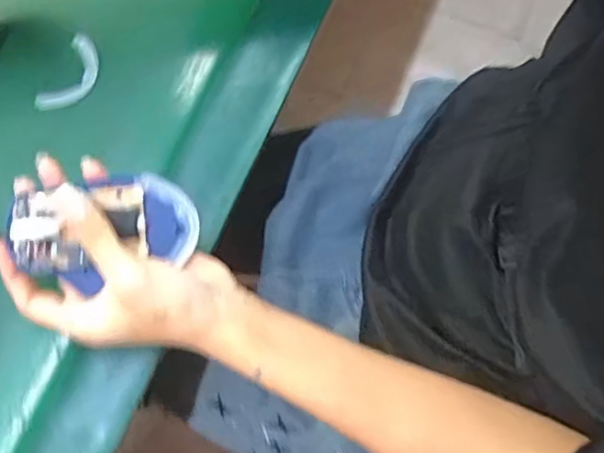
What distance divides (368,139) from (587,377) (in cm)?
24.7

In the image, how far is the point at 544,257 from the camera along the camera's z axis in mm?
383

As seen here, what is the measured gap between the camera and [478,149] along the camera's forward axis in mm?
462

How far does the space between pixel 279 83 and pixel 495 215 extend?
17.4 centimetres

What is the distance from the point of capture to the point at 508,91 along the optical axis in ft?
1.582

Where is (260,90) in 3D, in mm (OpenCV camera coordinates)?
(-35, -103, 436)

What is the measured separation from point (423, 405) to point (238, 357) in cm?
11.2

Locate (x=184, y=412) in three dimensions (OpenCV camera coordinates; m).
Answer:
(-0.109, 0.167, 0.509)

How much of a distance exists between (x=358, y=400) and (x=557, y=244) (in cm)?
14.7

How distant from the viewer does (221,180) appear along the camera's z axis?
406 mm

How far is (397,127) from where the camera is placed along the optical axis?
518mm

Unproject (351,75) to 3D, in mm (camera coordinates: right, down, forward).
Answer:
(97, -353, 1405)

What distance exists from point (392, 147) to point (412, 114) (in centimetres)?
3.2

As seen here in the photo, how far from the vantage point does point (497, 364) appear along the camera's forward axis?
0.413 m

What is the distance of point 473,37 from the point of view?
1.416 meters

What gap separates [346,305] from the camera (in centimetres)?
50.0

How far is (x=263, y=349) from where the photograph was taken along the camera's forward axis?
1.100 feet
